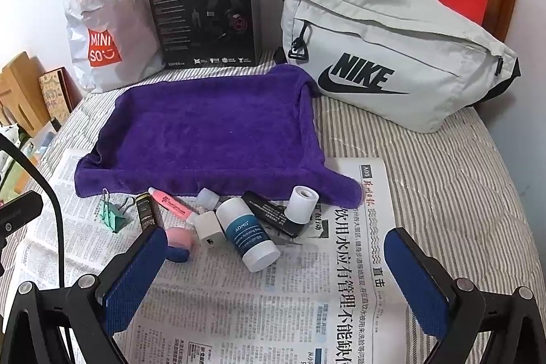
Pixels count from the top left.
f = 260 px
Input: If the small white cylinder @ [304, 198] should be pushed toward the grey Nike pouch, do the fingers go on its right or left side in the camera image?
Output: left
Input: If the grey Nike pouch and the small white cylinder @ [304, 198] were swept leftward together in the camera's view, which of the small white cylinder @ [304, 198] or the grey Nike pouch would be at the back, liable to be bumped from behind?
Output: the grey Nike pouch
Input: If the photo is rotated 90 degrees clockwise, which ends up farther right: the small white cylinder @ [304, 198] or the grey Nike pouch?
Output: the grey Nike pouch
